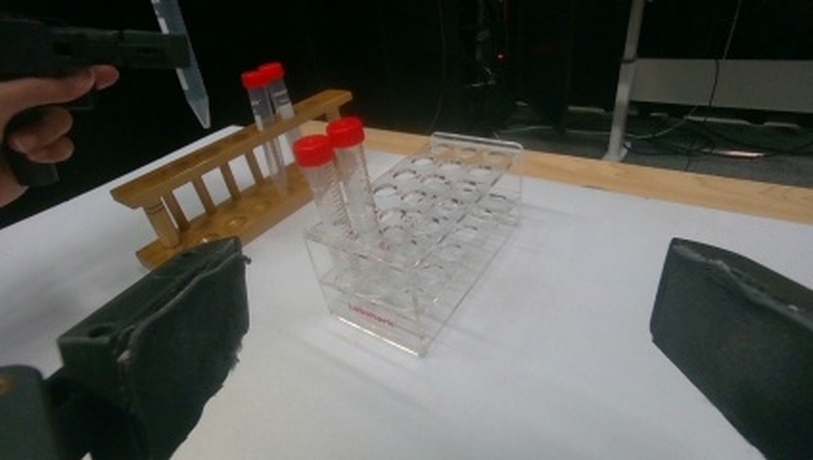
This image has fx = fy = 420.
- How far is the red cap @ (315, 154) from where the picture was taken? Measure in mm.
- 219 millimeters or so.
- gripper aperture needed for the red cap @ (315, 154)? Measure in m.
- Approximately 0.02 meters.
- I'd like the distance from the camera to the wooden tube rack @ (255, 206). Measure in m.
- 0.41 meters or so.
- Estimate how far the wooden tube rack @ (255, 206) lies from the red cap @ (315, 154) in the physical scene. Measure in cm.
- ~22 centimeters
